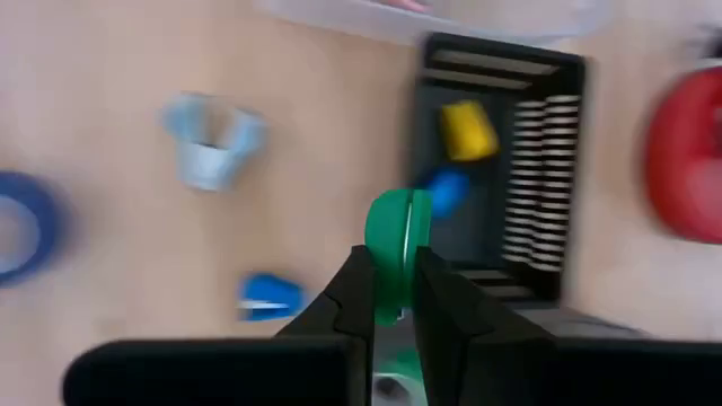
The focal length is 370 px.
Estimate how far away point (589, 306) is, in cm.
30.3
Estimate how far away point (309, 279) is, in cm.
24.7
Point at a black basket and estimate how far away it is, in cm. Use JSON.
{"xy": [502, 235], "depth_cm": 27.4}
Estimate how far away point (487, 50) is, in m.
0.205
